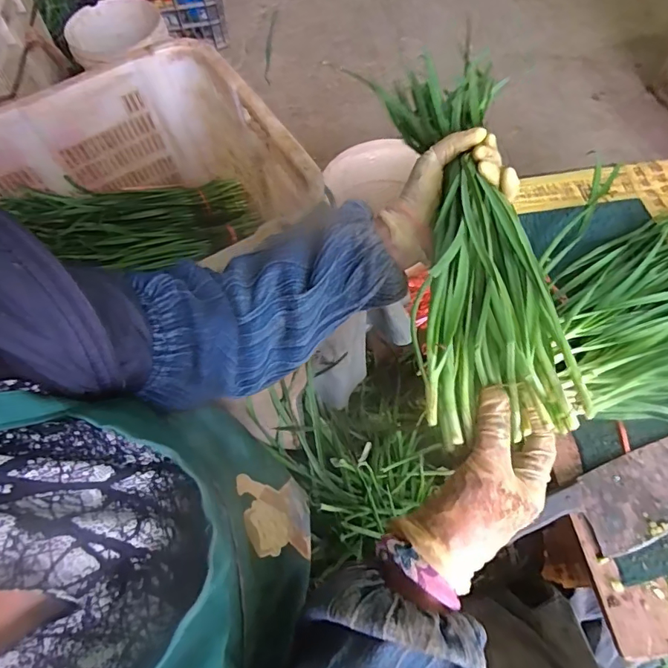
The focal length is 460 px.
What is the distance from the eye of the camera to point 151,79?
79.5 cm

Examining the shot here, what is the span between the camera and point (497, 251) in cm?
35.3

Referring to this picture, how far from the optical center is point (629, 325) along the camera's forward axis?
554 mm

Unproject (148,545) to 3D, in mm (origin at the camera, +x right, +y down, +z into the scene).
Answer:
(-103, 117, 260)

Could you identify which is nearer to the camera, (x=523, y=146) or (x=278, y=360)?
(x=278, y=360)

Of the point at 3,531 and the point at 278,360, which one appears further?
the point at 278,360

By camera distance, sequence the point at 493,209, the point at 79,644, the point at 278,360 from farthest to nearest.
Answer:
the point at 278,360, the point at 493,209, the point at 79,644

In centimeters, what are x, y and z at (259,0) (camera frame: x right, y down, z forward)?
(-24.8, -111.8, 150.6)

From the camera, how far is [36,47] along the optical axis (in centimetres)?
102.4

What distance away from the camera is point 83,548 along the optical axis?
0.233 m

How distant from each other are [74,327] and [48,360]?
0.021 metres

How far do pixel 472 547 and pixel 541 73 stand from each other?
4.939 ft

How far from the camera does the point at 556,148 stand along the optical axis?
1224mm

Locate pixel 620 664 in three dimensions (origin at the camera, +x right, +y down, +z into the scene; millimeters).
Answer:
(317, 365, 521)

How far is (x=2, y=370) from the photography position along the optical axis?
227mm

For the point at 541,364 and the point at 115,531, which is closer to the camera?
the point at 115,531

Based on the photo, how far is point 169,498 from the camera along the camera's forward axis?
0.284m

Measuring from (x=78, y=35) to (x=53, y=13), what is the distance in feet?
0.761

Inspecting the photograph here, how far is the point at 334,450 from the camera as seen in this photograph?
61.8cm

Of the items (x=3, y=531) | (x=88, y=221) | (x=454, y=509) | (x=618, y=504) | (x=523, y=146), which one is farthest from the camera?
(x=523, y=146)

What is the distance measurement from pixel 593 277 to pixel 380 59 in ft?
3.470

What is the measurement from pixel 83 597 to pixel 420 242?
0.332 meters

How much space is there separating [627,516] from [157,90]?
94.6 cm
